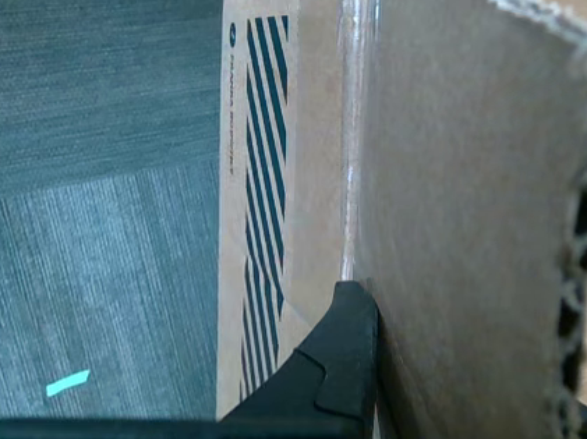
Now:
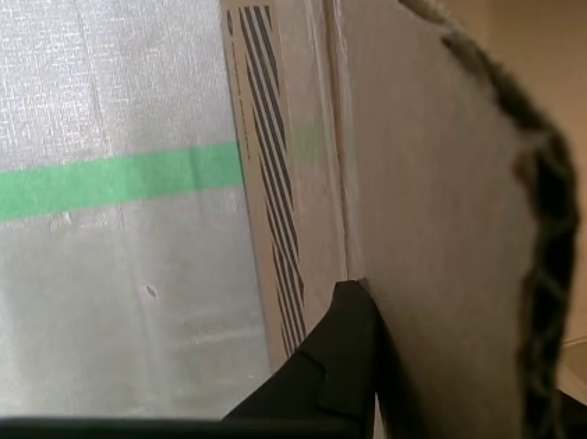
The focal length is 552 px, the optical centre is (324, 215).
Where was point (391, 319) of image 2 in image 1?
on the gripper
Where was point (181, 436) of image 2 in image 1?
on the gripper
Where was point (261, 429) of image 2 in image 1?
on the gripper
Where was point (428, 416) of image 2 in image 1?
on the gripper
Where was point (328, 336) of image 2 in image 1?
on the gripper
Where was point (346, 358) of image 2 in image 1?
on the gripper
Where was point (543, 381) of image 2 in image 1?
on the gripper
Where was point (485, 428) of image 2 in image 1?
on the gripper
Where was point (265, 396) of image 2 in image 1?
on the gripper
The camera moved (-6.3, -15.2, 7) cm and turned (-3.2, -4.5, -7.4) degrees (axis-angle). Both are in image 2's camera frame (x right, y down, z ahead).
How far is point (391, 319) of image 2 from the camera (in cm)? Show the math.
Same point in image 1: it moves with the camera, so can't triangulate
Depth by eye ≈ 8.6 cm
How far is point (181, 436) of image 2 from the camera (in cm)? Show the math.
Same point in image 1: it moves with the camera, so can't triangulate
Depth by eye ≈ 3.4 cm
